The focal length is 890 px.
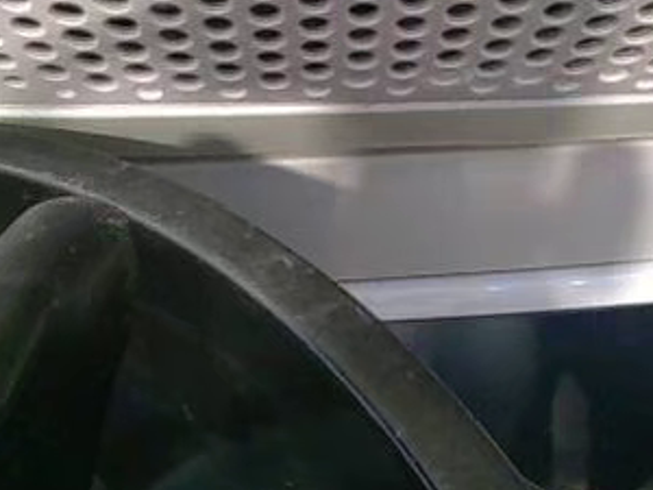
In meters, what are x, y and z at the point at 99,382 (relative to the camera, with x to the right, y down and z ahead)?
(-0.022, 0.013, 0.087)

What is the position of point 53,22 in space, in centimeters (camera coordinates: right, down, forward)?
(-4.2, -3.5, 13.7)

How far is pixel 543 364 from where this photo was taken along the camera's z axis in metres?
0.24

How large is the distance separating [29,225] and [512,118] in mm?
109

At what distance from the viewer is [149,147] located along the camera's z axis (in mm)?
176

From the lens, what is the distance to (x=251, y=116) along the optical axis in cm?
17.3

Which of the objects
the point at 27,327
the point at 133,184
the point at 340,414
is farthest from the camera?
the point at 133,184

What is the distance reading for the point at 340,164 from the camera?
7.59 inches

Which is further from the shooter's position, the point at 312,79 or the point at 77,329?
the point at 312,79

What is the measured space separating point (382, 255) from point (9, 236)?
0.14 m

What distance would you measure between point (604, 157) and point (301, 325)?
3.87 inches

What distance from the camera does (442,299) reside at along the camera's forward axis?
0.22 metres

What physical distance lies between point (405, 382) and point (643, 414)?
0.15m

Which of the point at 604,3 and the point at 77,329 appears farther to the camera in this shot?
the point at 604,3

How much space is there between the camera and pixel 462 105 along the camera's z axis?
0.17m

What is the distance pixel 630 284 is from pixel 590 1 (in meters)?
0.11

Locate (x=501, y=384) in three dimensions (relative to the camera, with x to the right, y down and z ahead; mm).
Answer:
(47, 37, 240)

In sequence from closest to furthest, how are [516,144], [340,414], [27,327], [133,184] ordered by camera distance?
[27,327] → [340,414] → [133,184] → [516,144]

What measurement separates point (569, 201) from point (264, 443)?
9.6 centimetres

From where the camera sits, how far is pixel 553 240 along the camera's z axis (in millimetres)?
211

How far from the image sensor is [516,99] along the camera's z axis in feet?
0.54

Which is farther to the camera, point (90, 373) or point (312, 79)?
point (312, 79)

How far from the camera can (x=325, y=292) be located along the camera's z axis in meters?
0.12
